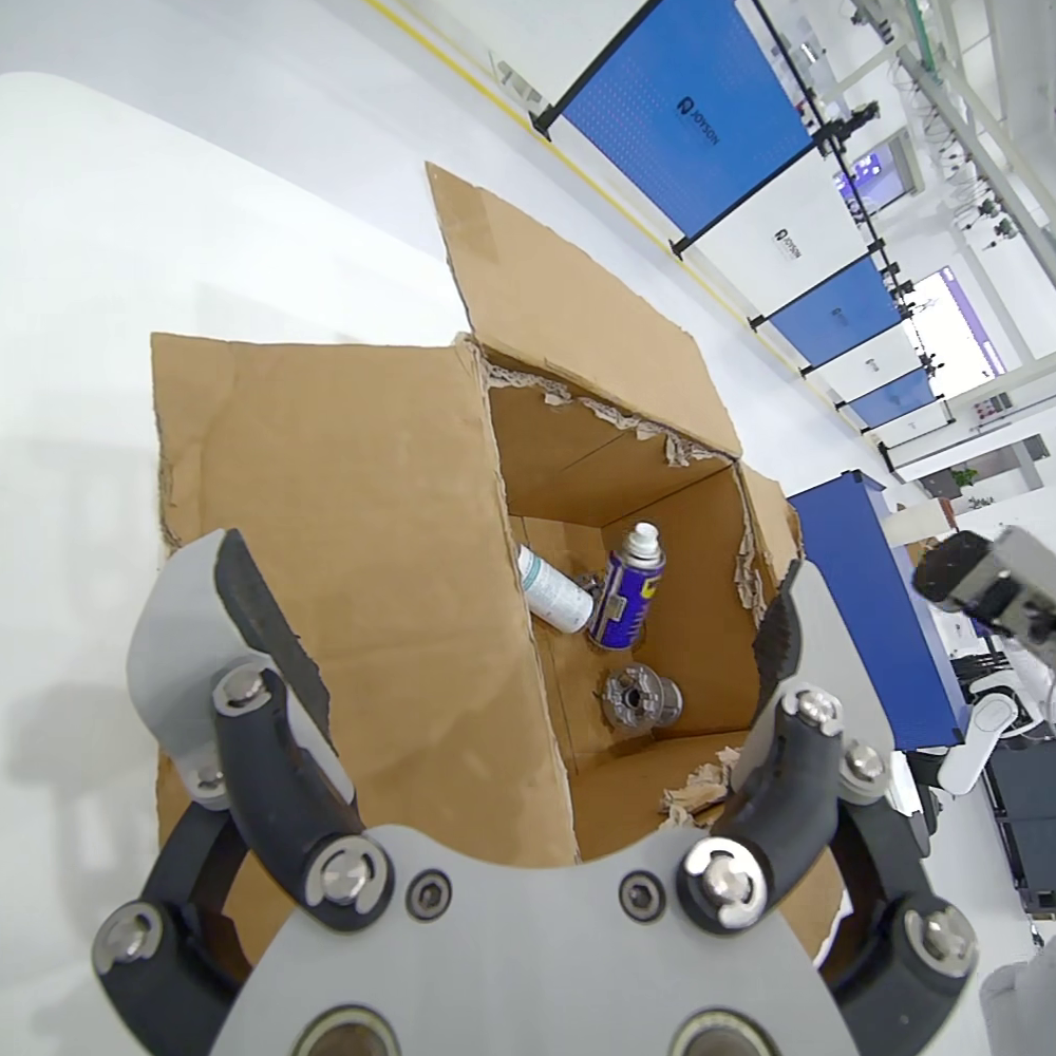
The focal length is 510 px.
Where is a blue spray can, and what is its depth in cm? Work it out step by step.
Position in the image: (629, 597)
Edges: (604, 579), (654, 594)
Span in the image = √((654 − 604)² + (594 − 579)²) = 52 px
Physical span ≈ 4.2 cm
Distance from the camera = focal length × physical span ÷ span in the image = 510 × 4.2 ÷ 52 = 41.2 cm
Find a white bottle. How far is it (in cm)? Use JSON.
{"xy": [554, 592], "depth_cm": 39.2}
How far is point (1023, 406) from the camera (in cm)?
510.3
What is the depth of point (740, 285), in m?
4.012
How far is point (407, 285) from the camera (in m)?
0.455
